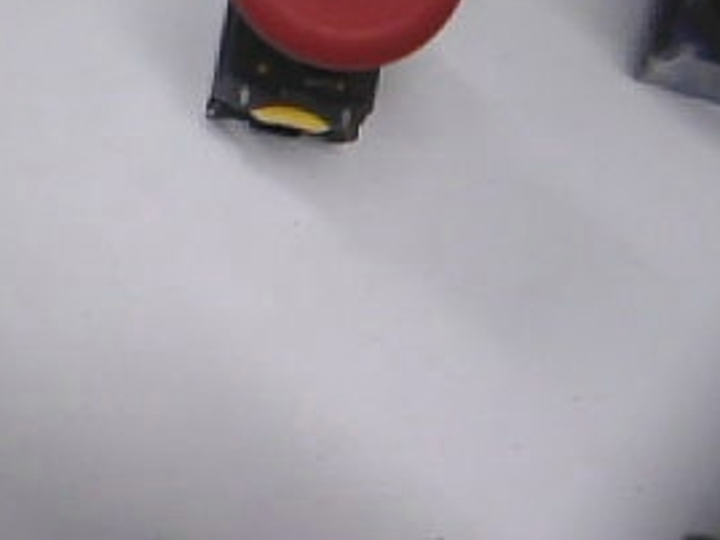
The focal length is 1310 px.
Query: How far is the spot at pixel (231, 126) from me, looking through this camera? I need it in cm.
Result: 26.7 centimetres
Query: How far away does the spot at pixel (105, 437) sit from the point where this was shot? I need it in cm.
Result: 25.6 centimetres
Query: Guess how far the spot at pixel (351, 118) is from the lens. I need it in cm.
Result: 23.1 centimetres
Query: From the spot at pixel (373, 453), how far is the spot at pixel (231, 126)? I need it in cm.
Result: 7.2 centimetres
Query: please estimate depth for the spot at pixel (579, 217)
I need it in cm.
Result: 27.8 centimetres
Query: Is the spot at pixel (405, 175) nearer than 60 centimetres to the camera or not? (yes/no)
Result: yes
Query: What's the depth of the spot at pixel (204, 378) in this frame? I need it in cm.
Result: 26.1 centimetres
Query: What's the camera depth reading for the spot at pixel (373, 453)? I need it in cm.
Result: 26.6 centimetres
